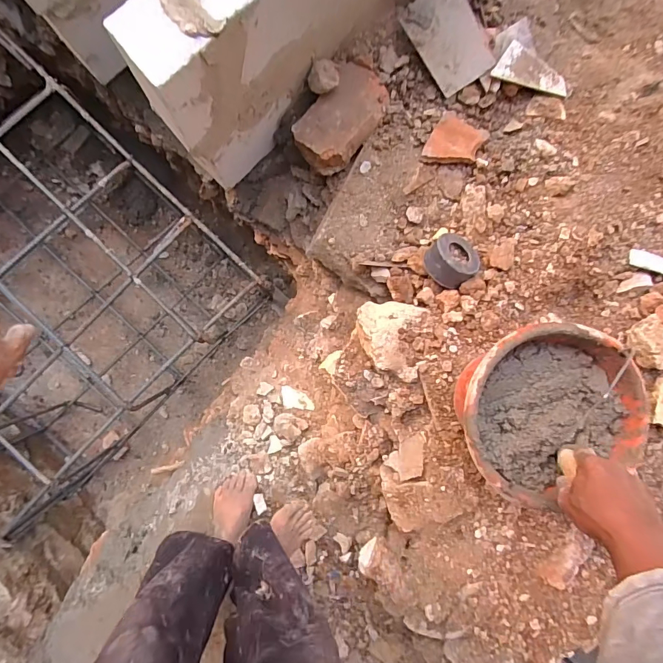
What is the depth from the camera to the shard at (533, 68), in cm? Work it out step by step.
Edges: (501, 56), (565, 97)
Physical size across the view ≈ 12.9 cm
Apparent size = √((565 - 501)² + (97 - 56)²) = 76 px
Focal length ≈ 410 px
Distance from the camera = focal length · physical size / apparent size = 410 · 12.9 / 76 = 69.6 cm
